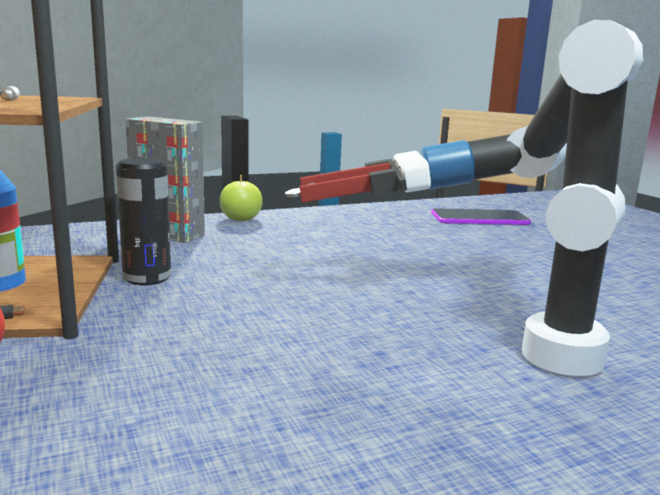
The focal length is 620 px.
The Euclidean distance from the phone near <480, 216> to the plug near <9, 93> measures 706 mm.
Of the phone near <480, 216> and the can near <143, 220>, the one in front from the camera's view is the can.
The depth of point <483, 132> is 2362 mm.
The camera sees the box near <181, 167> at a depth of 808 mm.
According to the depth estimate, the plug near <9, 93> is 595 mm from the camera.
